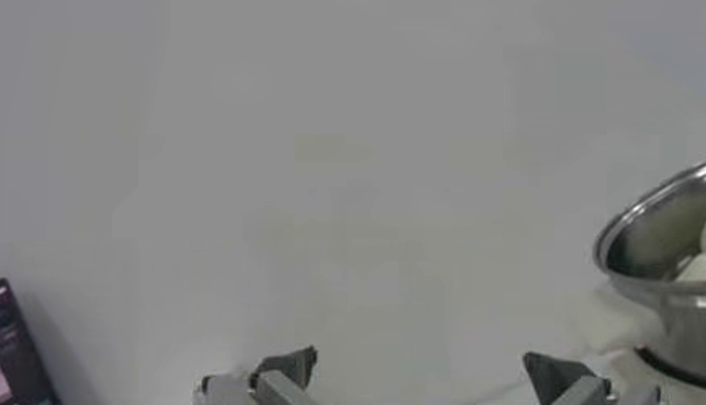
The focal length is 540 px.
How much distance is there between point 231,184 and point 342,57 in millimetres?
228

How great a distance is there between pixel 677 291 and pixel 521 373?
1.505ft

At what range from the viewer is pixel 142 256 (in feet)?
2.60

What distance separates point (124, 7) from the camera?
75.4 centimetres

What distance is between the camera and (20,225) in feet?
2.68

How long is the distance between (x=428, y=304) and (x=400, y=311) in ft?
0.13

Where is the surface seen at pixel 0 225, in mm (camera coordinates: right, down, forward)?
(-510, 35, 821)

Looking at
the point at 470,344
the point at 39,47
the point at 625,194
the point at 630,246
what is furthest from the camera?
the point at 39,47

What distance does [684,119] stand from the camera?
0.65m

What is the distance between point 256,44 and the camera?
2.396 feet

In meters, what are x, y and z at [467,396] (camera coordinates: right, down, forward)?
(0.162, 0.272, 0.728)

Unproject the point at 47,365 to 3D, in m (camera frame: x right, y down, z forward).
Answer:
(-0.457, 0.246, 0.830)

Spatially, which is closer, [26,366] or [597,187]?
[597,187]

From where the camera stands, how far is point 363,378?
2.471 feet

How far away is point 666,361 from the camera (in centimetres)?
33.9

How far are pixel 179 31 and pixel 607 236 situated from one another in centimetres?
59.6

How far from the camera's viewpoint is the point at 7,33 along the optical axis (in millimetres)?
786

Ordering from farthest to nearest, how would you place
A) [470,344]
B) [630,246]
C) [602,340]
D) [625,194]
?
[470,344], [625,194], [630,246], [602,340]

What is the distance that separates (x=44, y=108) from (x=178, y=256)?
274mm

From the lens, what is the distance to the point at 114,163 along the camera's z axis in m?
0.78

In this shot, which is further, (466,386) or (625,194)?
(466,386)

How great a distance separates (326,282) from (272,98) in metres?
0.26

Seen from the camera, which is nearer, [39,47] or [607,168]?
[607,168]
